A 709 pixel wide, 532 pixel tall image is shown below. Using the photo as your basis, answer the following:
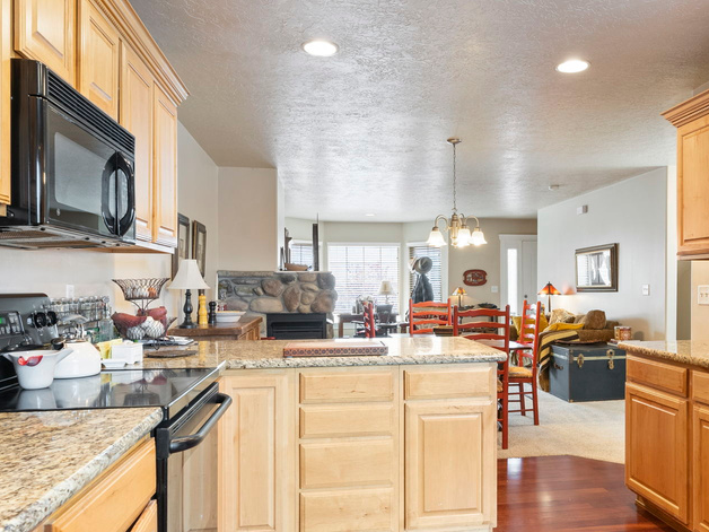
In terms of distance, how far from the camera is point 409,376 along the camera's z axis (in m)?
2.54

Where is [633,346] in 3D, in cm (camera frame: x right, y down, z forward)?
(150, 43, 288)

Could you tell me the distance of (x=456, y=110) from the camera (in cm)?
410

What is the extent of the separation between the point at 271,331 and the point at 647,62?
430 centimetres

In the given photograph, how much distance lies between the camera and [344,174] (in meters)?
6.57

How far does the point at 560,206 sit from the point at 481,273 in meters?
2.37

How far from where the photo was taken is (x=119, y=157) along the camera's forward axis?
2.12m

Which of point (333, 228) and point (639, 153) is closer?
point (639, 153)

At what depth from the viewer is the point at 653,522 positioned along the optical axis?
270 centimetres

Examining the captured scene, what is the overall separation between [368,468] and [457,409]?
1.56 feet

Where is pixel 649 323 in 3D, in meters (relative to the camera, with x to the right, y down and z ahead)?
(3.30, 0.63, 6.00)

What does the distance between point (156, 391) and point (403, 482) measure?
127 centimetres

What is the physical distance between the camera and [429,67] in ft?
10.9

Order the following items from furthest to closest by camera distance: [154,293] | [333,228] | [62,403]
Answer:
[333,228]
[154,293]
[62,403]

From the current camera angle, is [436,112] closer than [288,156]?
Yes

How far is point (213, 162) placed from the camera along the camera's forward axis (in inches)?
231

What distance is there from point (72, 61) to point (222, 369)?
121 cm

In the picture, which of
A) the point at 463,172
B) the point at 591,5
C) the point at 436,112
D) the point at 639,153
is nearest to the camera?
the point at 591,5

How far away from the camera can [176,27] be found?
2945 mm

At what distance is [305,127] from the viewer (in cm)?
464

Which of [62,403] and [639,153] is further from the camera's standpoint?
[639,153]

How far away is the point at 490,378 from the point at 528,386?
15.4 ft

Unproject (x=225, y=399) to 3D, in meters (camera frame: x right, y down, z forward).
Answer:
(-0.45, 0.48, 2.10)
